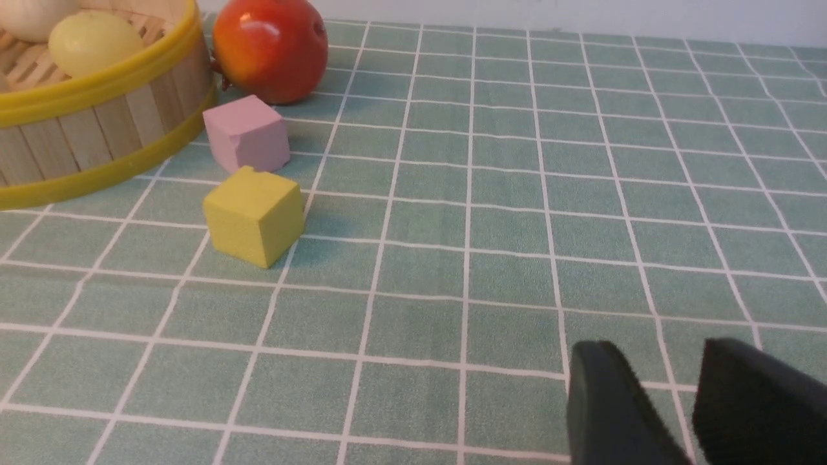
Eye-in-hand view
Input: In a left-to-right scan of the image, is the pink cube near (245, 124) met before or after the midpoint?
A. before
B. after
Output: A. before
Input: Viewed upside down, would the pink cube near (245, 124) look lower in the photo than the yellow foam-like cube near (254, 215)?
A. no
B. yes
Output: B. yes
